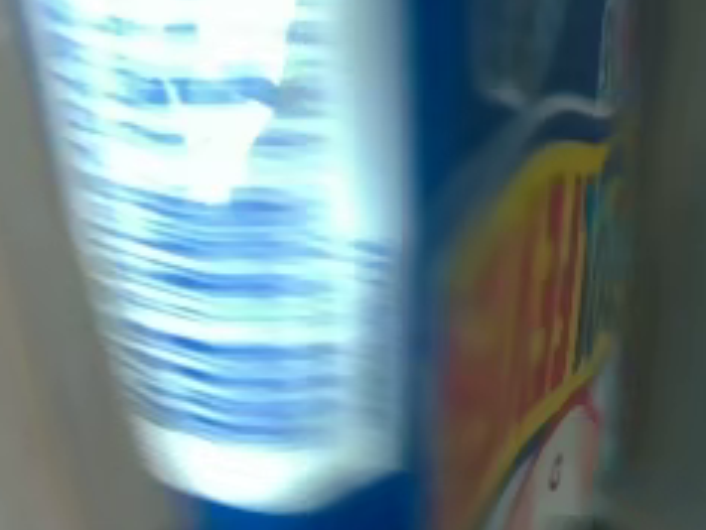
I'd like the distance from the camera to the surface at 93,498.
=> The depth is 192 mm.
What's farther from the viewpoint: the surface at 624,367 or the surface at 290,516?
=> That would be the surface at 624,367.
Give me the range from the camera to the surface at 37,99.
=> About 154 mm.
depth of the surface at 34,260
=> The camera is 167 mm from the surface at 34,260.
